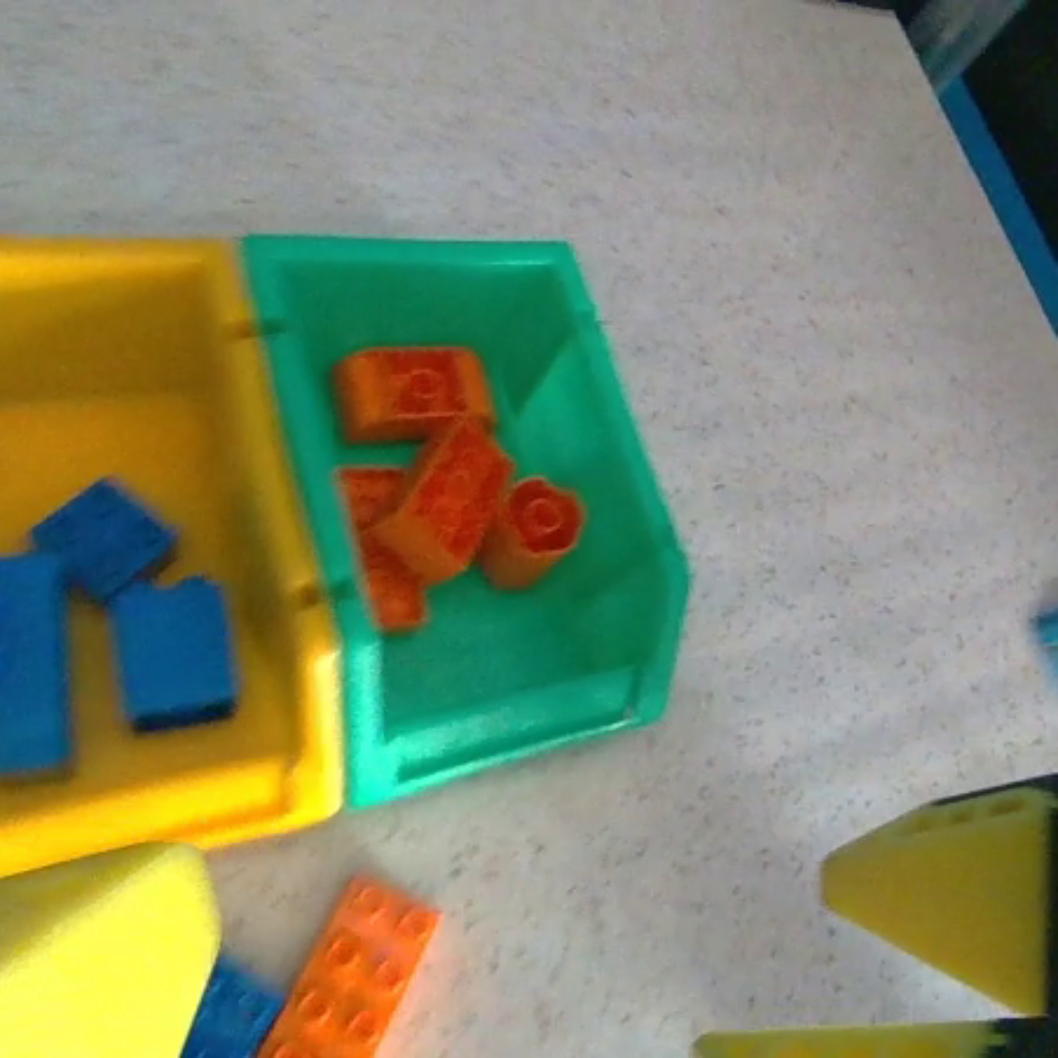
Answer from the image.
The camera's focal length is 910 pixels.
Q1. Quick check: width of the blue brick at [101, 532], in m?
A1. 0.032

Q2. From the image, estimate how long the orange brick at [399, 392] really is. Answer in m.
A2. 0.058

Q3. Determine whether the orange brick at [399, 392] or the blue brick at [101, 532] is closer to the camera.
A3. blue brick

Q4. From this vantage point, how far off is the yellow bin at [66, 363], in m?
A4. 0.299

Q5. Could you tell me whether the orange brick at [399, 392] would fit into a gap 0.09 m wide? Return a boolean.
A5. True

